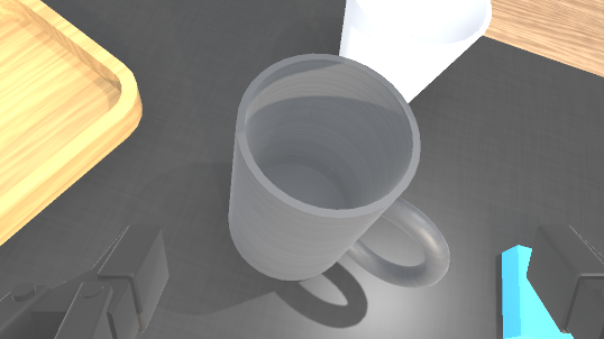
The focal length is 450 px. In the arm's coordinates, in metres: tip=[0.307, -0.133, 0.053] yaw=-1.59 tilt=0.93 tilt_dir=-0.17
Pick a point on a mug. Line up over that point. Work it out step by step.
Mug: at (326, 162)
Spot straight below the gripper: (287, 312)
Gap right in the picture ~ 0.016 m
Gap up in the picture ~ 0.078 m
Picture right, in the arm's axes = (cos(yaw), sin(yaw)) = (cos(-1.59), sin(-1.59)) = (-0.019, -1.000)
Picture up, in the arm's axes = (-sin(yaw), cos(yaw)) = (1.000, -0.019)
Move = gap right * picture right + gap up * picture up = 0.016 * (-0.019, -1.000) + 0.078 * (1.000, -0.019) = (0.078, -0.017) m
Goal = tip + move = (0.307, -0.133) + (0.078, -0.017) = (0.385, -0.150) m
Distance to move = sqrt(0.078**2 + (-0.017)**2) = 0.080 m
Already lined up (within 0.02 m)? 0.080 >= 0.02, so no
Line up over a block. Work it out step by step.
Block: at (528, 308)
Spot straight below the gripper: (287, 312)
Gap right in the picture ~ 0.124 m
Gap up in the picture ~ 0.003 m
Picture right, in the arm's axes = (cos(yaw), sin(yaw)) = (cos(-1.59), sin(-1.59)) = (-0.019, -1.000)
Picture up, in the arm's axes = (-sin(yaw), cos(yaw)) = (1.000, -0.019)
Move = gap right * picture right + gap up * picture up = 0.124 * (-0.019, -1.000) + 0.003 * (1.000, -0.019) = (0.001, -0.124) m
Goal = tip + move = (0.307, -0.133) + (0.001, -0.124) = (0.308, -0.257) m
Distance to move = sqrt(0.001**2 + (-0.124)**2) = 0.124 m
Already lined up (within 0.02 m)? 0.124 >= 0.02, so no
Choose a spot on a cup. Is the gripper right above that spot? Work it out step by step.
Cup: at (412, 8)
Spot straight below the gripper: (287, 312)
Gap right in the picture ~ 0.071 m
Gap up in the picture ~ 0.184 m
Picture right, in the arm's axes = (cos(yaw), sin(yaw)) = (cos(-1.59), sin(-1.59)) = (-0.019, -1.000)
Picture up, in the arm's axes = (-sin(yaw), cos(yaw)) = (1.000, -0.019)
Move = gap right * picture right + gap up * picture up = 0.071 * (-0.019, -1.000) + 0.184 * (1.000, -0.019) = (0.183, -0.074) m
Goal = tip + move = (0.307, -0.133) + (0.183, -0.074) = (0.490, -0.207) m
Distance to move = sqrt(0.183**2 + (-0.074)**2) = 0.197 m
Lined up (within 0.02 m)? 0.197 >= 0.02, so no
